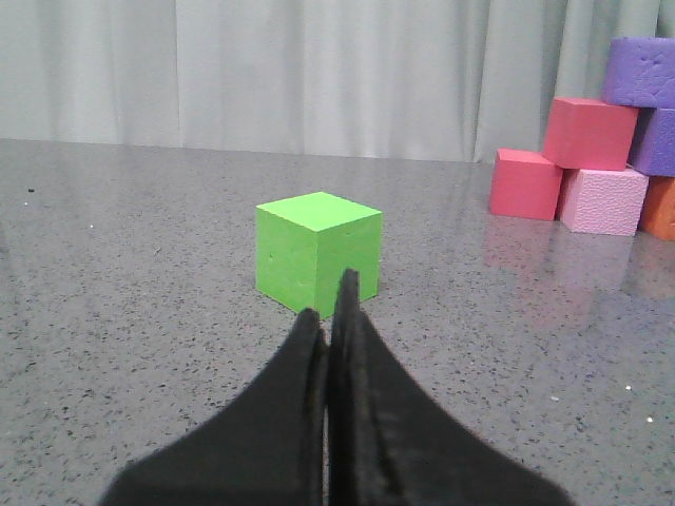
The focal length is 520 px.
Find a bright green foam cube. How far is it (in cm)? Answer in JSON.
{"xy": [312, 236], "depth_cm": 30.3}
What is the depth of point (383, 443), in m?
0.07
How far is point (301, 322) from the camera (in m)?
0.12
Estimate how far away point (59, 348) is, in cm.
28.4
